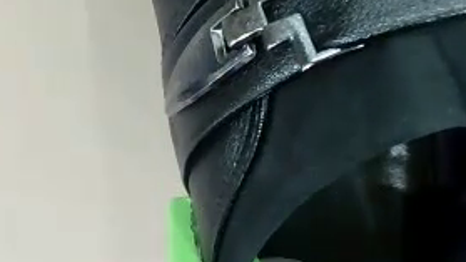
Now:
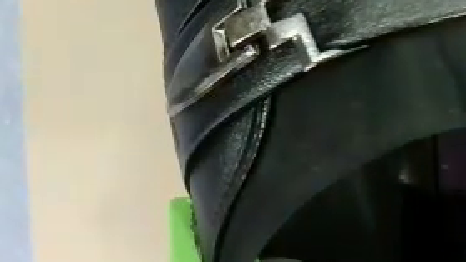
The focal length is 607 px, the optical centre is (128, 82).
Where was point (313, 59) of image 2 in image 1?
moved
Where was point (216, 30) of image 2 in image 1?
moved
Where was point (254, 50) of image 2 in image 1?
moved
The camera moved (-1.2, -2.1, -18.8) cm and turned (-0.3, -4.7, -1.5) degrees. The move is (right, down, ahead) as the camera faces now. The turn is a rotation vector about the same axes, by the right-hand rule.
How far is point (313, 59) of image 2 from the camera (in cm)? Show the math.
Match in image 1: it moved, so can't triangulate
Depth ~ 9.2 cm
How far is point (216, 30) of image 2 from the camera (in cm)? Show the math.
Match in image 1: it moved, so can't triangulate
Depth ~ 10.5 cm
